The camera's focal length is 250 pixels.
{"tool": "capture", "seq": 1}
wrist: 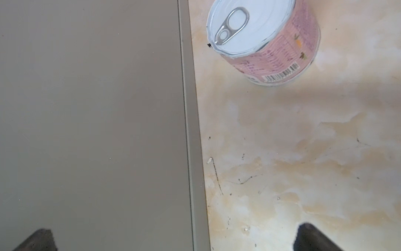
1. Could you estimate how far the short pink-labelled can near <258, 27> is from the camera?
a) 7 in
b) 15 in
a)
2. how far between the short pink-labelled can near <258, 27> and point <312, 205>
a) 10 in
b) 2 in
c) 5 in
c)
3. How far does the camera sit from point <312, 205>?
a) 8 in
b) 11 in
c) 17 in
a)
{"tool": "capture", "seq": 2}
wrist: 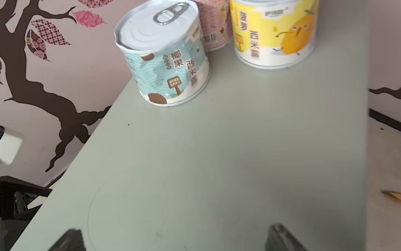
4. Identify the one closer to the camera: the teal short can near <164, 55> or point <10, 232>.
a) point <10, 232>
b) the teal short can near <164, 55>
b)
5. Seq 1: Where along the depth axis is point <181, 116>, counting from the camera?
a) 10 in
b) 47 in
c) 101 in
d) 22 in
a)
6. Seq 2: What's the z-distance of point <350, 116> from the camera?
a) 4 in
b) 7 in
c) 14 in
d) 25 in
b)
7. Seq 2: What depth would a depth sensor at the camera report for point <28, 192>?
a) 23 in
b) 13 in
b)
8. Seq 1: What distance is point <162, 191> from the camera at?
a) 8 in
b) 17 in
a)
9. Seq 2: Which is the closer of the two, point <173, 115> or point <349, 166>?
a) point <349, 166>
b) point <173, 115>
a)
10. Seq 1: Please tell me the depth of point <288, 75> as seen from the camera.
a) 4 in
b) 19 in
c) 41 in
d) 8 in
d)
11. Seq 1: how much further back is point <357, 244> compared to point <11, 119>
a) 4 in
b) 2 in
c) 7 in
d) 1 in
b)
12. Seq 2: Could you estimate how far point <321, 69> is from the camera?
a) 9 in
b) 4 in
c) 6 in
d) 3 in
a)
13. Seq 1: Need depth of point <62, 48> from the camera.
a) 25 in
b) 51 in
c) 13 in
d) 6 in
d)
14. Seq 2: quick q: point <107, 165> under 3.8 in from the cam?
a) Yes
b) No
b)
